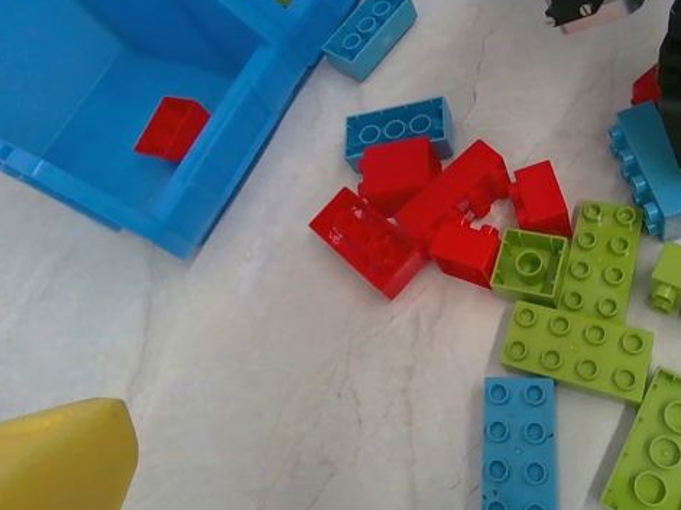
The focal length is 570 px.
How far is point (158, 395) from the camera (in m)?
0.336
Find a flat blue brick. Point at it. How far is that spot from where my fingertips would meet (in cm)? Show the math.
Where the fingertips would meet: at (417, 429), depth ~ 9.3 cm
Flat blue brick: at (521, 454), depth ~ 24.4 cm
Ahead = object depth - fingertip depth = 24.4 - 9.3 = 15.1 cm
Right of the fingertips ~ 4.6 cm
Down from the fingertips ~ 6.9 cm
Distance = sqrt(ahead**2 + right**2 + down**2) = sqrt(15.1**2 + 4.6**2 + 6.9**2) = 17.2 cm
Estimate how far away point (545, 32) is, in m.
0.365
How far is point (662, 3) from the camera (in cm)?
34.7
